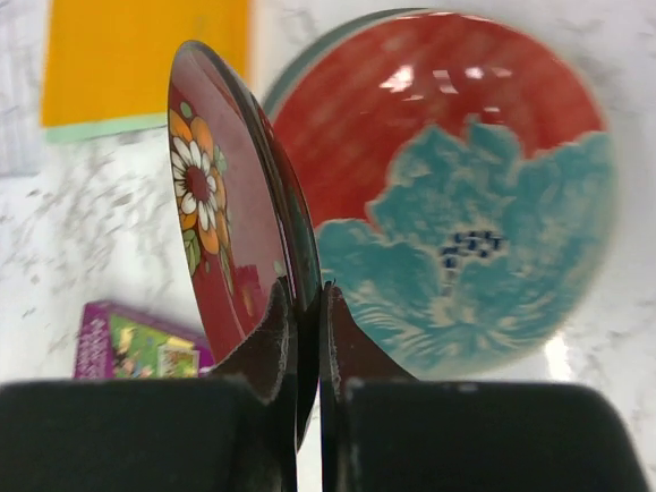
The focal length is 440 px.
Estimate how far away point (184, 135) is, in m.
0.188
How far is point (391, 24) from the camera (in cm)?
26.7
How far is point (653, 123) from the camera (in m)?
0.253
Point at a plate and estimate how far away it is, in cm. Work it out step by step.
Pixel: (449, 147)
Edge pixels: (401, 13), (517, 357)
Span in pixels = √((517 − 401)² + (357 − 13)²) = 363 px
True span ≈ 20.6 cm
Distance from the camera = focal length × true span ÷ span in pixels = 440 × 20.6 ÷ 363 = 25.0 cm
